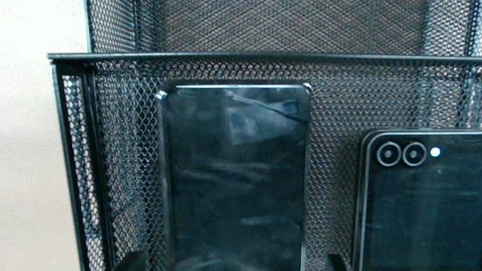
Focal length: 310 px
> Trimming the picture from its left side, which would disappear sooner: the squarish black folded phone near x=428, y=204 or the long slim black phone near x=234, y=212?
the long slim black phone
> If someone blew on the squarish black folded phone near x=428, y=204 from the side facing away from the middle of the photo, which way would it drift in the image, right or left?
left
